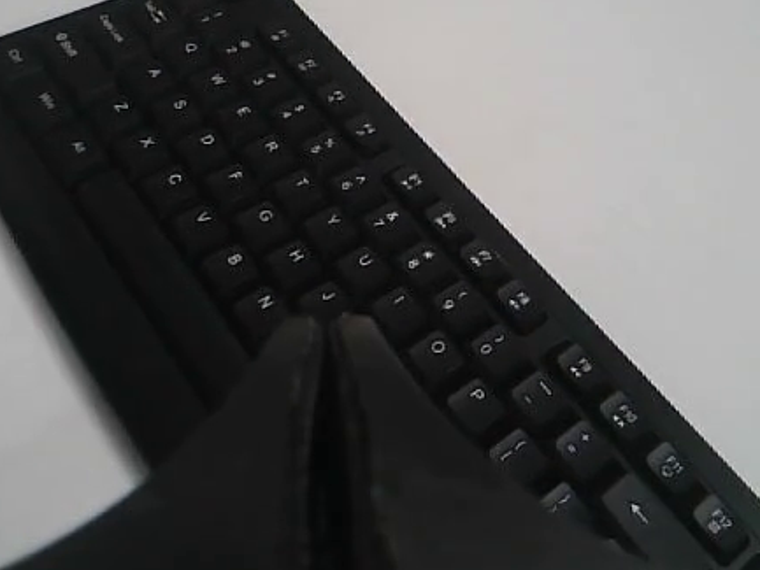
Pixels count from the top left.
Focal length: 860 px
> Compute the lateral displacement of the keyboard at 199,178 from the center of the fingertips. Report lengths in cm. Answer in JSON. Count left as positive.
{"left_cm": 4.0}
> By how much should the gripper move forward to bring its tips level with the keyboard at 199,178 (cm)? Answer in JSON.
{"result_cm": 18.7}
